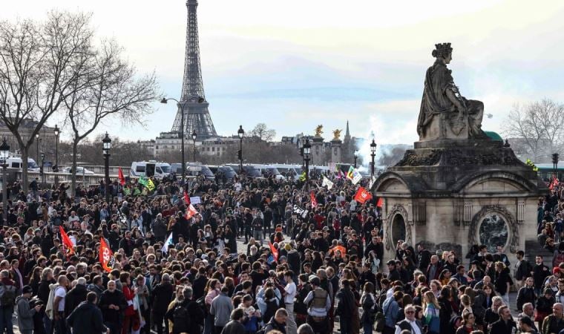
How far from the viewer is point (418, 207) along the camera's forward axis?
78.6 ft

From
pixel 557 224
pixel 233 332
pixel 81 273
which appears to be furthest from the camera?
pixel 557 224

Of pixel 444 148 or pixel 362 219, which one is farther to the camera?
pixel 362 219

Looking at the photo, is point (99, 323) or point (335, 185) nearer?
point (99, 323)

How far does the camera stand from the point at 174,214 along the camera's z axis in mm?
33594

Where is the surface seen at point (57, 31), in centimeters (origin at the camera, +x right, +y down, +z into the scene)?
(-1181, -713, 5031)

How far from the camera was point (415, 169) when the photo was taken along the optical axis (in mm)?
24656

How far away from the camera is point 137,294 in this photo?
17.0 meters

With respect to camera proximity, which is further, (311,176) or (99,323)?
(311,176)

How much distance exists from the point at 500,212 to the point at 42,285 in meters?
12.0

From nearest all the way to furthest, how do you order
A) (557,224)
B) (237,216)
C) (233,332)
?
(233,332), (557,224), (237,216)

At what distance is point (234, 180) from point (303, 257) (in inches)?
1165

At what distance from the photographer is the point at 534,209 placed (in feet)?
79.8

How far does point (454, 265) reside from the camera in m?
19.6

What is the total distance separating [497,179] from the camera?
77.6ft

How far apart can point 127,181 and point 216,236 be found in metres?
23.5

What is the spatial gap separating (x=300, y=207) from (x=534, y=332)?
2292 cm

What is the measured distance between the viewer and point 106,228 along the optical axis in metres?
28.3

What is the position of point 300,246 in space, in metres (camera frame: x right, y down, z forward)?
(0.47, 2.05, 24.80)

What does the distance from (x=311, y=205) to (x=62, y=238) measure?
1340 centimetres

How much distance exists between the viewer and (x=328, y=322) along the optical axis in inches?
628

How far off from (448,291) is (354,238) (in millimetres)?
8945

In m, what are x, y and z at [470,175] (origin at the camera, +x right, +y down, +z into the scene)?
(4.64, 0.21, 23.50)
